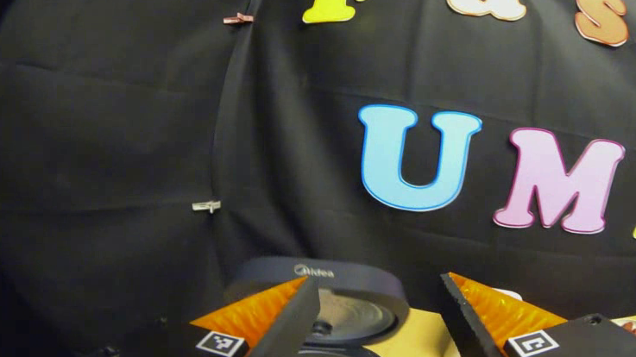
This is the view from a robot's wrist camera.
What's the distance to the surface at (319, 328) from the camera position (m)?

0.340

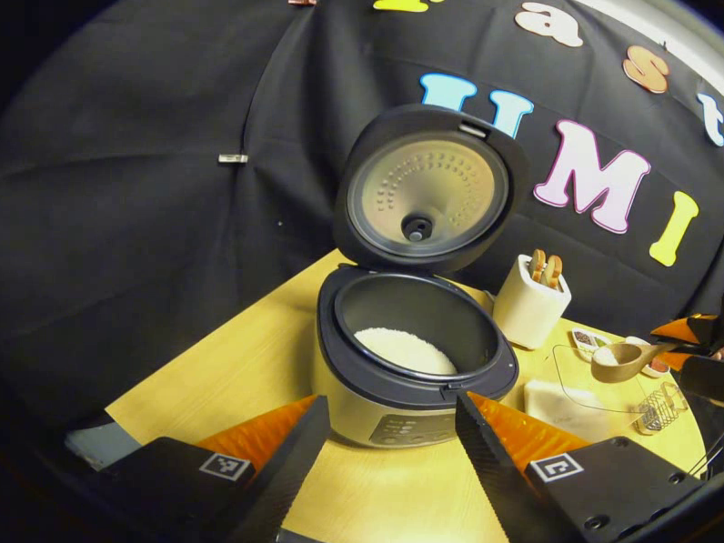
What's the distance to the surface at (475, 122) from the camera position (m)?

0.242

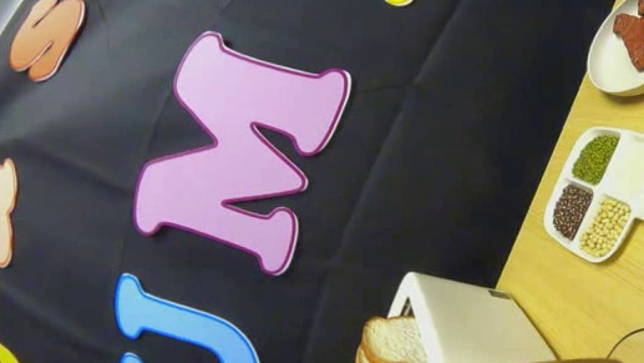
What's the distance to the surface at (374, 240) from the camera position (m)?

0.651

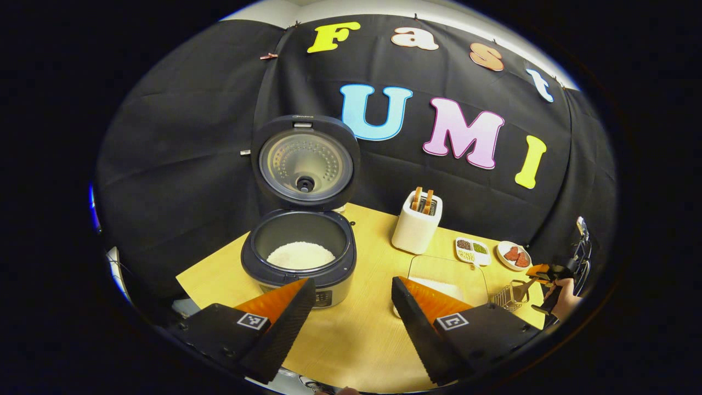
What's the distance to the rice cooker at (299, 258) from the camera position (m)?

0.382

